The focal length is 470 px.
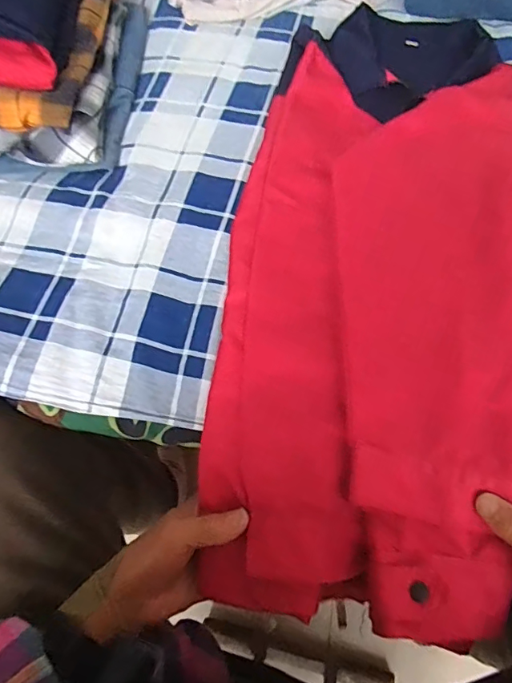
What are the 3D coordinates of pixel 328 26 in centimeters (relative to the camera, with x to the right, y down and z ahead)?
(10.0, -43.0, 61.2)

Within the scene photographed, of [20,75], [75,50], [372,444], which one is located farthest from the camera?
[75,50]

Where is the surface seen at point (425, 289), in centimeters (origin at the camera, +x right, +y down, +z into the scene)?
(15.2, -4.6, 39.9)

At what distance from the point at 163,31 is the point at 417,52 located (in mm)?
340

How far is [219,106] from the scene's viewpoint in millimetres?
560

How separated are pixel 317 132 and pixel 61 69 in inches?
11.26

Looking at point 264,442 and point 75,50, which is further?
point 75,50

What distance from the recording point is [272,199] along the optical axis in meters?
0.474

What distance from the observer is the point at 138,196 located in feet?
1.679

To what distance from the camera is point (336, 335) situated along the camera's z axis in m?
0.404

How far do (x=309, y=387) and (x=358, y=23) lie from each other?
0.489m

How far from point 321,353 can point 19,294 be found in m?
0.297

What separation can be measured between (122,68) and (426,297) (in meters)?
0.478

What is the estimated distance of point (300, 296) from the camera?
1.398 feet

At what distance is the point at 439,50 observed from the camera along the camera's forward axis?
55.3cm

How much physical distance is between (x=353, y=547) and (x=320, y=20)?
0.653 m

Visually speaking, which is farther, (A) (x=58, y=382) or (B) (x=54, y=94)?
(B) (x=54, y=94)

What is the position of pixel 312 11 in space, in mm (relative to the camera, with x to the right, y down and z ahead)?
(80, -461, 631)

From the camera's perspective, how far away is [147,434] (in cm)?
43.2

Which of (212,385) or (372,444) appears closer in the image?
(372,444)

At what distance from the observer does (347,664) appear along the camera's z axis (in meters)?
0.718

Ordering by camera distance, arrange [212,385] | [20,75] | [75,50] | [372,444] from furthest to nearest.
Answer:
[75,50] → [20,75] → [212,385] → [372,444]

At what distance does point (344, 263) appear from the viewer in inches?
16.86
